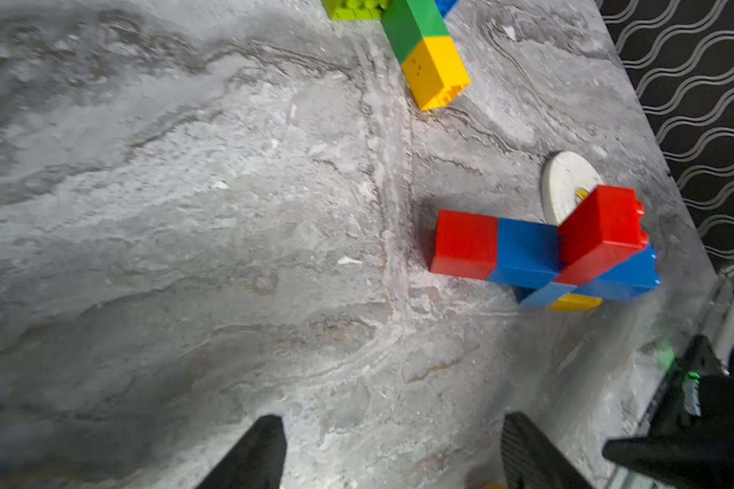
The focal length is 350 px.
| gripper lateral delta to the multicoloured lego assembly located at (584, 261) | Right: 4 in. |
| gripper lateral delta to the yellow brick located at (433, 67) | Right: 1 in. |
| gripper lateral delta to the white disc | Right: 7 in. |
| forward gap from the fingertips along the approach axis to the yellow brick located at (433, 67) | 9 in. |
| the multicoloured lego assembly located at (584, 261) offset from the gripper tips along pointing direction | 4 in. |
